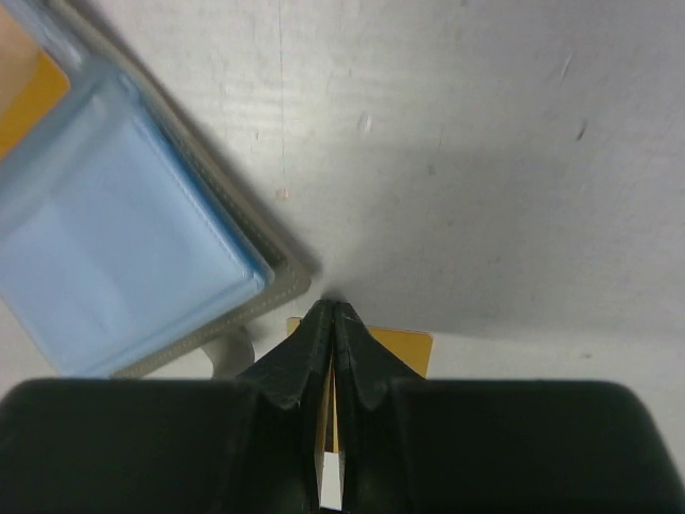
Question: Estimate depth: pixel (506, 266). Measure in inches. Number only.
Answer: 5.1

Question: Estimate depth: pixel (501, 360). Measure in inches. Number only.
Answer: 6.0

Question: Estimate depth: pixel (82, 285). Measure in inches. Number only.
Answer: 5.3

Question: Estimate depth: pixel (318, 203). Measure in inches. Number only.
Answer: 5.0

Question: Estimate depth: pixel (428, 70). Measure in inches. Number only.
Answer: 4.0

Question: Estimate depth: pixel (535, 87). Measure in inches. Number only.
Answer: 3.9

